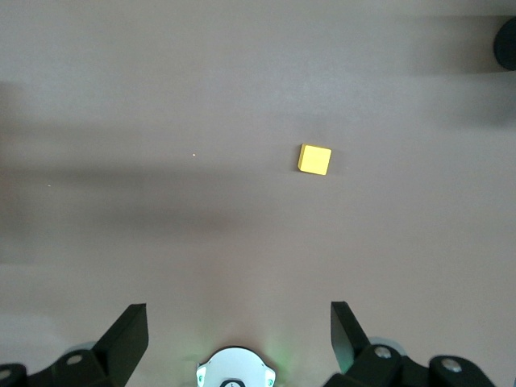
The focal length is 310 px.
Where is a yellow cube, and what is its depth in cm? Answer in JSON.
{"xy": [314, 157], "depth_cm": 58.4}
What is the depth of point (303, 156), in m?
0.585
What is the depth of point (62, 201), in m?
0.660
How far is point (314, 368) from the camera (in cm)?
74.4
